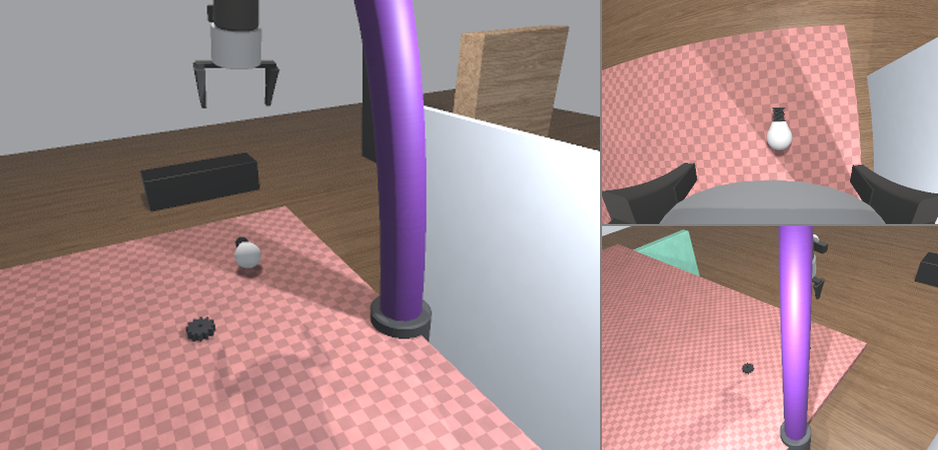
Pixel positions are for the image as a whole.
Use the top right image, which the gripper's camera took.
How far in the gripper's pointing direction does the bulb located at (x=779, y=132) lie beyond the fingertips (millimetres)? 246 millimeters along the approach axis.
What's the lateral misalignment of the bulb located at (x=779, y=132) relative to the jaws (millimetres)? My estimate is 9 millimeters right.
